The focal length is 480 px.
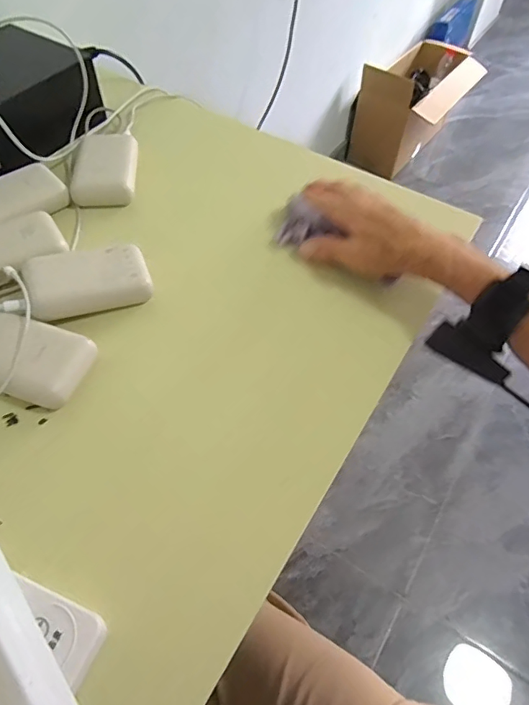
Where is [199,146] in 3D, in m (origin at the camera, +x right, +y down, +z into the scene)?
(-0.076, -0.242, 0.570)

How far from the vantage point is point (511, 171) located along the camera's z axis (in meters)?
1.87

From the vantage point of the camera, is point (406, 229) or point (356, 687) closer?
point (406, 229)

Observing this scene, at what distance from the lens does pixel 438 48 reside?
1.86 metres

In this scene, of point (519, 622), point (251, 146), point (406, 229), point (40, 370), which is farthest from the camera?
point (519, 622)

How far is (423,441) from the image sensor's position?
1.17m

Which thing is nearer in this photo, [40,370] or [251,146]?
[40,370]

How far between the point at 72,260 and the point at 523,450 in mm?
1078

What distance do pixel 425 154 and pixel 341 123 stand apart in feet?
1.27

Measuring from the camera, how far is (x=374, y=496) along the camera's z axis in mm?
1115

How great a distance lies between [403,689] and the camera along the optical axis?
0.91 meters

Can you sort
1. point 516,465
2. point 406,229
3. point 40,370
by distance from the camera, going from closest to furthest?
point 40,370, point 406,229, point 516,465

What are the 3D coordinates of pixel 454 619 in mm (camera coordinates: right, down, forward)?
(383, 538, 973)

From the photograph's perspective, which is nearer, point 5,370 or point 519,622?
point 5,370

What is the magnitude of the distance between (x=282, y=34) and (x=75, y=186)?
747 millimetres

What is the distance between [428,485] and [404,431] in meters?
0.14

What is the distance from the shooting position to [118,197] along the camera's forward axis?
1.689ft

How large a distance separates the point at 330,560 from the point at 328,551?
0.060 ft

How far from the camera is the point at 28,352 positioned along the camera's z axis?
1.225ft

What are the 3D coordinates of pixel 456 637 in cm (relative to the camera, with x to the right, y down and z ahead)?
(38.1, 56.4, 95.9)

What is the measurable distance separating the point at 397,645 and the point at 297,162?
91.4cm

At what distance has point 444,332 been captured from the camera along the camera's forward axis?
41.4 centimetres

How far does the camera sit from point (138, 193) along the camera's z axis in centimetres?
52.5
